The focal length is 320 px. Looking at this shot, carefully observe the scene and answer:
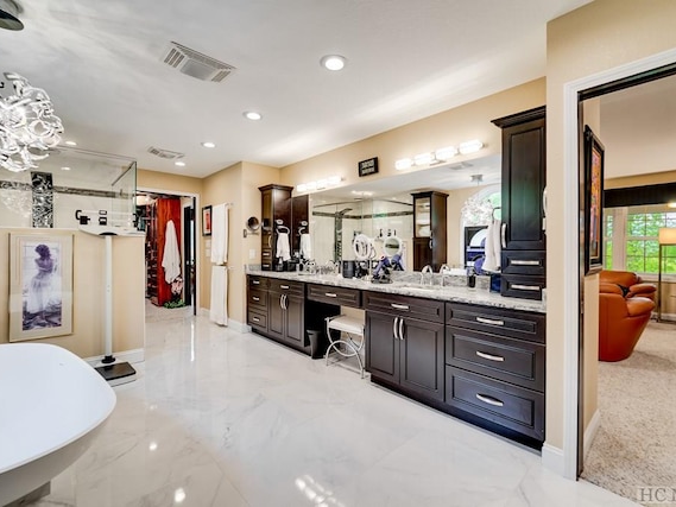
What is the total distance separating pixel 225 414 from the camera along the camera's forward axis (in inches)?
99.0

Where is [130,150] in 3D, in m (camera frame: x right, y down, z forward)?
(-2.84, -1.41, 4.37)

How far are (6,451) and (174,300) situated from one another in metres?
5.93

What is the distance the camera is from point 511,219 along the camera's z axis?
94.4 inches

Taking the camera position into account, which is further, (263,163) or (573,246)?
(263,163)

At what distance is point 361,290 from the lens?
320 cm

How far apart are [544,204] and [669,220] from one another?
5853 mm

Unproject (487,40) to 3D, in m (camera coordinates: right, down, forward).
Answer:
(0.97, -1.39, 2.10)

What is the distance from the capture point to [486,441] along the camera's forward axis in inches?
86.8

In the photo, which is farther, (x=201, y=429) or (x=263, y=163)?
(x=263, y=163)

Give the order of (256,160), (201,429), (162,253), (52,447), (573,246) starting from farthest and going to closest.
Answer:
(162,253)
(256,160)
(201,429)
(573,246)
(52,447)

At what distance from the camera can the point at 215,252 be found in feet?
17.7

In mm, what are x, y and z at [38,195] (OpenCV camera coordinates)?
(-3162, -615, 3368)

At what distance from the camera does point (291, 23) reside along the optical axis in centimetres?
195

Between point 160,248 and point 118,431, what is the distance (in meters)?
6.09

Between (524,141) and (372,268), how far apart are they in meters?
2.15

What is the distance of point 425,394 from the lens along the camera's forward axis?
2.63 metres

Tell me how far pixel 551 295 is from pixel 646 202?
19.5 ft

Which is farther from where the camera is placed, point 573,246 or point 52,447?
point 573,246

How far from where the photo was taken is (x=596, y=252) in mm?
2159

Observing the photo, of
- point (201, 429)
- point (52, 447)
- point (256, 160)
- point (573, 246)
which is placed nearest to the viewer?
point (52, 447)

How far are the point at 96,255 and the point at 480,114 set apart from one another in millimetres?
4150

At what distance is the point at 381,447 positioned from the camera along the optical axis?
2124 millimetres
